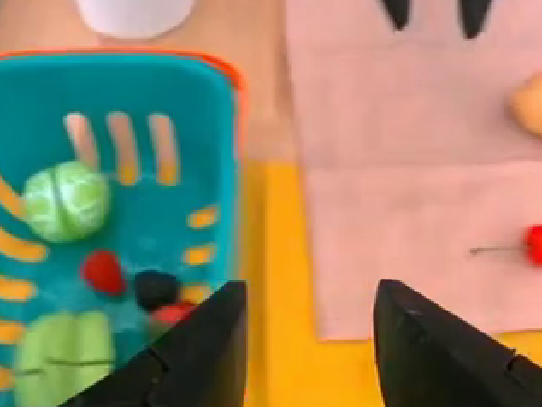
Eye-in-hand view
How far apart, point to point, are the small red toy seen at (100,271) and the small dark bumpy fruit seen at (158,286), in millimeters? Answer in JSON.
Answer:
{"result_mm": 35}
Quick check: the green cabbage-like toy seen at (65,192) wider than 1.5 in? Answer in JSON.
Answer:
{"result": true}
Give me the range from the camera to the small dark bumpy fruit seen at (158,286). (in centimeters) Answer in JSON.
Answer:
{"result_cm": 31.8}
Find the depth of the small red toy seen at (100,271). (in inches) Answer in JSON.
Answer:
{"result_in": 12.5}
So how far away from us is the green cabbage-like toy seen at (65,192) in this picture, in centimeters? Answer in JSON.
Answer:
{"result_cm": 32.2}
